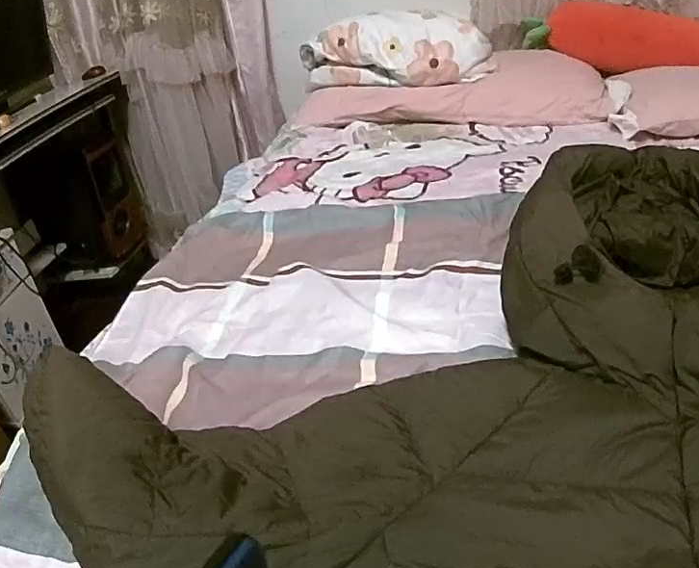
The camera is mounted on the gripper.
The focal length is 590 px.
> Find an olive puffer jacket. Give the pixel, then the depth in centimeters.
(555, 527), 34.2cm
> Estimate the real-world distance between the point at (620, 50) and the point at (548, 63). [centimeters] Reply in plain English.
That's roughly 18.2cm.
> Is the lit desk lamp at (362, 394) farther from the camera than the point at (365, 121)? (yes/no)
No lit desk lamp in view, so I can't say.
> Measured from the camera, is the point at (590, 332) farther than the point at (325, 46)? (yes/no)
no
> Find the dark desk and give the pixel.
(25, 142)
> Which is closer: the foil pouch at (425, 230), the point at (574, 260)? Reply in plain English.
I can't spot any foil pouch.
